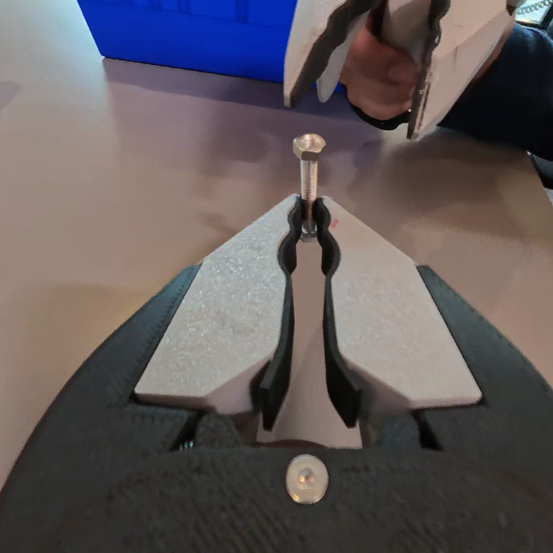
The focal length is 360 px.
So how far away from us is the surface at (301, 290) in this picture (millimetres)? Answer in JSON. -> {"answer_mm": 204}
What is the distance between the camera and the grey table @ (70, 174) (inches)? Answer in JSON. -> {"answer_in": 9.5}
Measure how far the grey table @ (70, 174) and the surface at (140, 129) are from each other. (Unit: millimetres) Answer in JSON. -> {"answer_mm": 62}
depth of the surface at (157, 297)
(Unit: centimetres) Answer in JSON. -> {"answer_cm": 9.0}
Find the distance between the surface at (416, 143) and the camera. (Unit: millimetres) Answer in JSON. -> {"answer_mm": 284}
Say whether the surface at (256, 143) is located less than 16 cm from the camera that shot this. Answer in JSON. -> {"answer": false}
